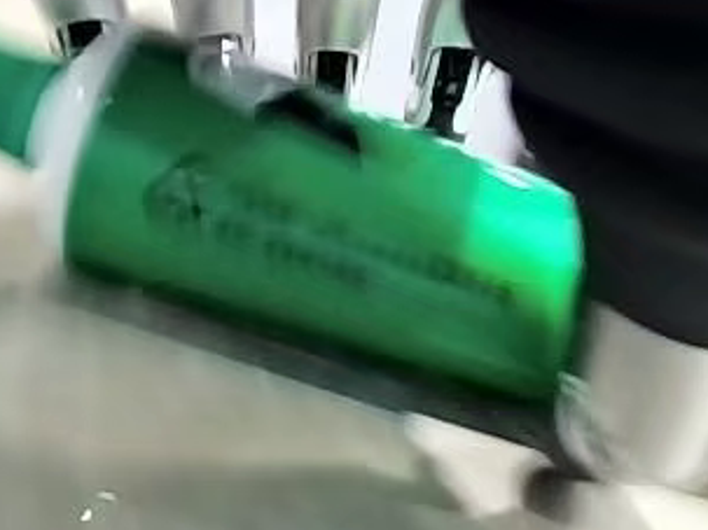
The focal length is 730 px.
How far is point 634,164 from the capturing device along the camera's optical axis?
0.234 feet

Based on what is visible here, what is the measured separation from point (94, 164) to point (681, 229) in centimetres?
10.8

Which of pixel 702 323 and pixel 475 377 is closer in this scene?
pixel 702 323

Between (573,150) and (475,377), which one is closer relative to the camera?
(573,150)

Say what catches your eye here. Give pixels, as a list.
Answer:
- tube [316, 229]

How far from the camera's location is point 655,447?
0.12 metres

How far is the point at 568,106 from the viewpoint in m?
0.07

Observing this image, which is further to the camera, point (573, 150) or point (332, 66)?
point (332, 66)

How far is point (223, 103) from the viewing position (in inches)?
5.53

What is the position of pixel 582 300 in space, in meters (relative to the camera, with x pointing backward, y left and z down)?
(-0.101, -0.031, 0.005)

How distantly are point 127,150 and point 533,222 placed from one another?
0.08 metres

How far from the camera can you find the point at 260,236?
145mm

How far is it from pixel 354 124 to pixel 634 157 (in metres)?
0.08

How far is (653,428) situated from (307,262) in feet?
0.23

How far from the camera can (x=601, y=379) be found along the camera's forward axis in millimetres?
109

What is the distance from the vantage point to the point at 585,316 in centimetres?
10.4

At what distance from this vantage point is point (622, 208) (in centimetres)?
7.6

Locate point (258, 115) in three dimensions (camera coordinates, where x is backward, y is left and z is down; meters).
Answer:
(-0.140, 0.019, -0.029)
